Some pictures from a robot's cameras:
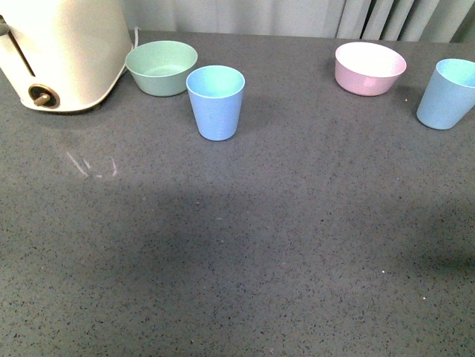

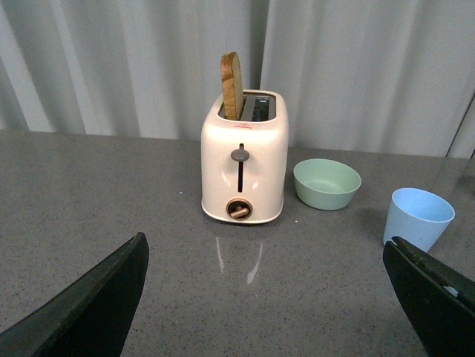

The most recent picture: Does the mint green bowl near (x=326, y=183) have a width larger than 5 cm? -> Yes
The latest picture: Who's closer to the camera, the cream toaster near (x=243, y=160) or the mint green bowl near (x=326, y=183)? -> The cream toaster
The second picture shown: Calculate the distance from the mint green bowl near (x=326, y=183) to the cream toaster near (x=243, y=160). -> 26.9 cm
